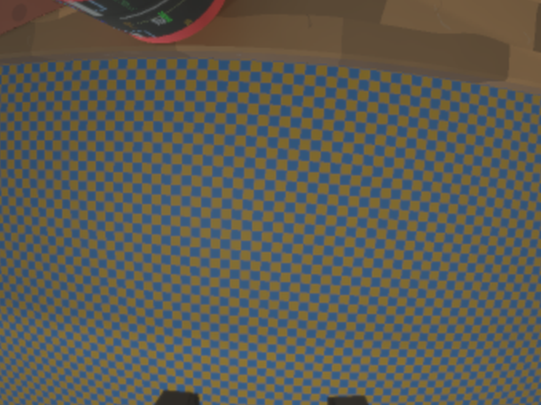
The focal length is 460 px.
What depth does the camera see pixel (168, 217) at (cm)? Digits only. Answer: 107.0
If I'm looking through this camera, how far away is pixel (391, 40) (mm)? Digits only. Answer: 181
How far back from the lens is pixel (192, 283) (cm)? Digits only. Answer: 109.6
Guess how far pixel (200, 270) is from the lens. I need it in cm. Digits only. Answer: 108.9
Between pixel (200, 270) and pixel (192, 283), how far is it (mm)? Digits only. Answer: 40
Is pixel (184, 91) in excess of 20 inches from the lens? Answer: Yes
